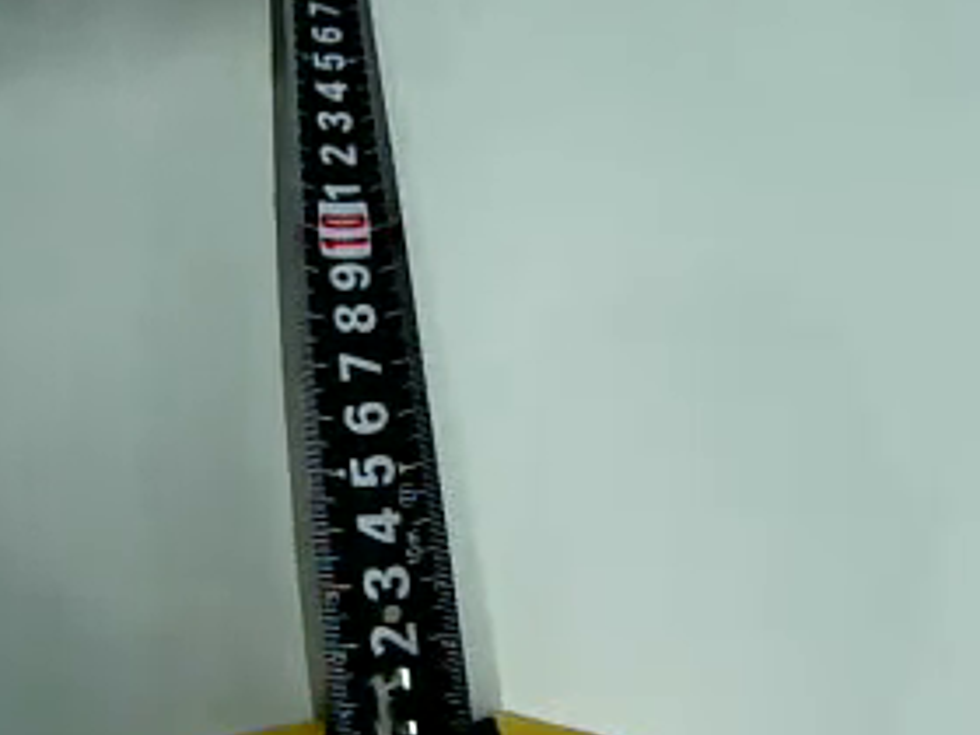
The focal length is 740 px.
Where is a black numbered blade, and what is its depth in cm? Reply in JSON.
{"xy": [369, 481], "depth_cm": 11.9}
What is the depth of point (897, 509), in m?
0.135
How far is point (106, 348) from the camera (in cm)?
14.8
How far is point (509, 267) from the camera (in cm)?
15.4
